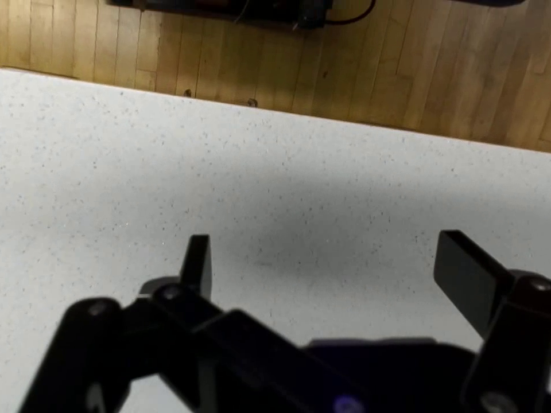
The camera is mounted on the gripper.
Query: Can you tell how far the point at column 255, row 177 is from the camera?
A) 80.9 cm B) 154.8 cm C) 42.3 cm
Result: C) 42.3 cm
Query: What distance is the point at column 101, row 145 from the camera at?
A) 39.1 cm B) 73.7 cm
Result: A) 39.1 cm
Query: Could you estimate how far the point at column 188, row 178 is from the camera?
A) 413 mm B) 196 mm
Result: A) 413 mm
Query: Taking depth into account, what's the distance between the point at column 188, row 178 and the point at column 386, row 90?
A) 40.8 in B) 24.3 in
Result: A) 40.8 in
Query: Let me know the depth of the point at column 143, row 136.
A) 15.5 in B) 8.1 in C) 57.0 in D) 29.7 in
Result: A) 15.5 in
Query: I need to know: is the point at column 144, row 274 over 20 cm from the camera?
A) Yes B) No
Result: A) Yes
